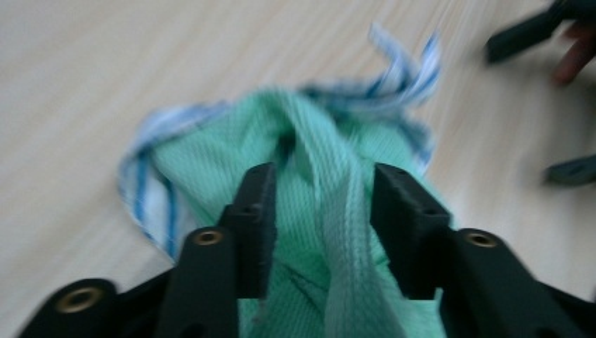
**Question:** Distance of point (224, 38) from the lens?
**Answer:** Somewhere near 19.4 centimetres.

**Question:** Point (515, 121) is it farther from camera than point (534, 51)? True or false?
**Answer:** false

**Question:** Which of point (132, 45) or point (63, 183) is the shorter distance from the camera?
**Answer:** Point (63, 183) sits closer.

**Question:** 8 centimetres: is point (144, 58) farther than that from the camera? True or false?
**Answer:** true

